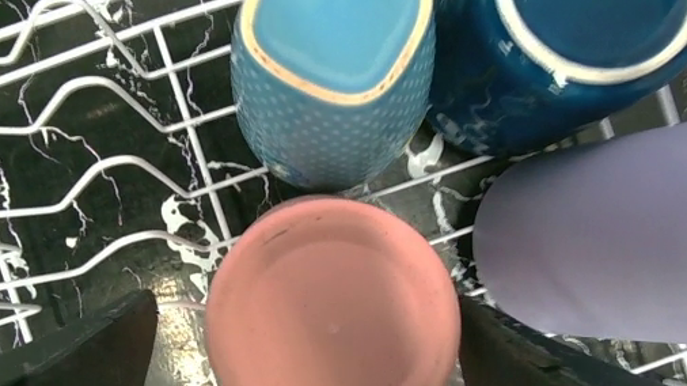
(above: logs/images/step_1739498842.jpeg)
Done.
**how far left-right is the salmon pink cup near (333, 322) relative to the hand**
Right 0.7 centimetres

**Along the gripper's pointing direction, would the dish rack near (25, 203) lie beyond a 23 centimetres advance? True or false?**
False

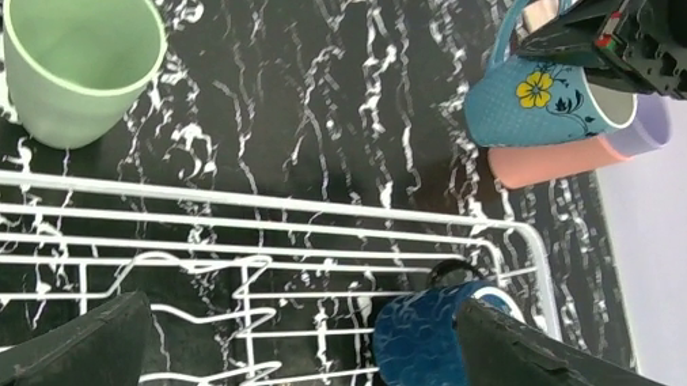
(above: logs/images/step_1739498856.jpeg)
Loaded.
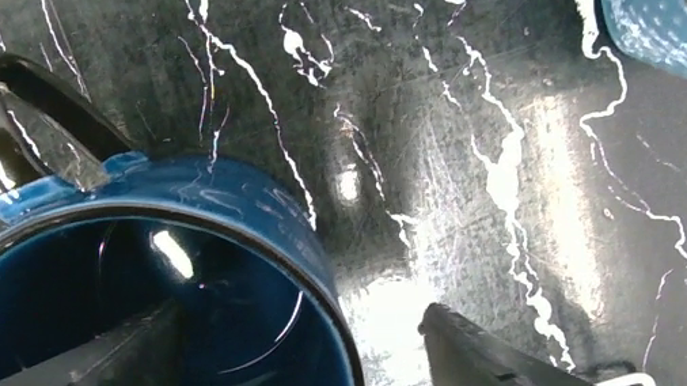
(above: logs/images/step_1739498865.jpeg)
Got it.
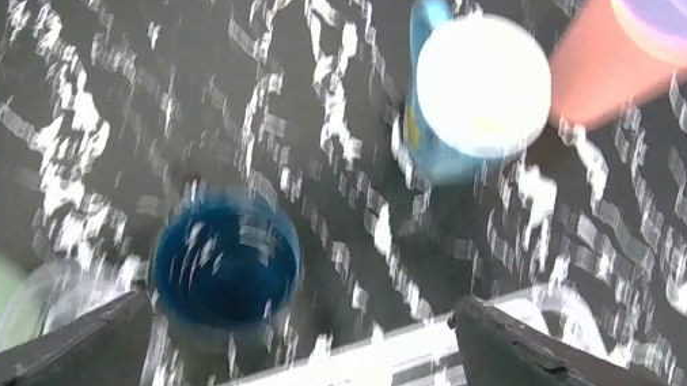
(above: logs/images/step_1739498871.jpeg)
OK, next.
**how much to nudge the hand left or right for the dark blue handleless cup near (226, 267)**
Left 6.2 centimetres

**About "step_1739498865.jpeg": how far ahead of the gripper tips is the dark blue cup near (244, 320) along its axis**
1.3 centimetres

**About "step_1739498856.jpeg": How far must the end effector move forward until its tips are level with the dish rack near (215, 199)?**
19.2 centimetres

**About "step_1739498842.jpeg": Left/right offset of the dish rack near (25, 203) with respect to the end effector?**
Left 14.9 centimetres

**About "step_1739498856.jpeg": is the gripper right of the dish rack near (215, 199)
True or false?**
True

